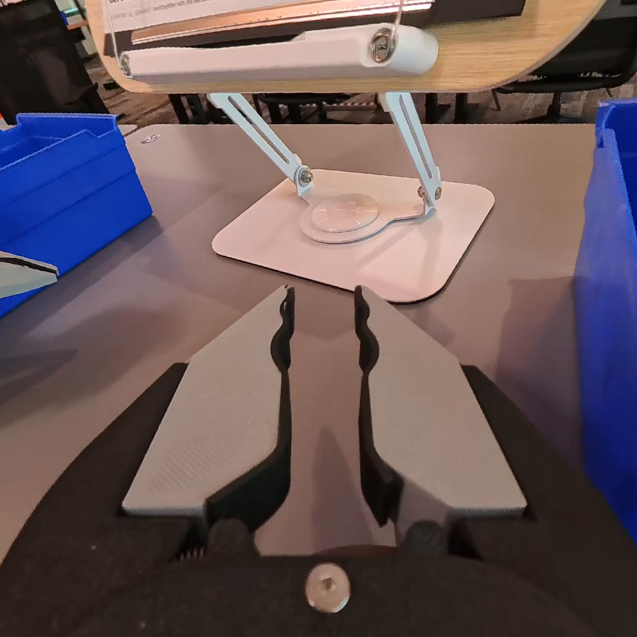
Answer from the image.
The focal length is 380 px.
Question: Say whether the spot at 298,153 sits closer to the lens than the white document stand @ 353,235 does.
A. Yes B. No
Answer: B

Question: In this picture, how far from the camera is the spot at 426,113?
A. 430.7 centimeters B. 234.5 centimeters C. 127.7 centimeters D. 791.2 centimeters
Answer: B

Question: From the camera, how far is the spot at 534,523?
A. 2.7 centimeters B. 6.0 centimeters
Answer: B

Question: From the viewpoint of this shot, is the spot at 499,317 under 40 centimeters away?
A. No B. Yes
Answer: B

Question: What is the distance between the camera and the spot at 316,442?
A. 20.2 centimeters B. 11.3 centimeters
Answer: A

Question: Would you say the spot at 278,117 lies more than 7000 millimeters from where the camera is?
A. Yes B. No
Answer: B

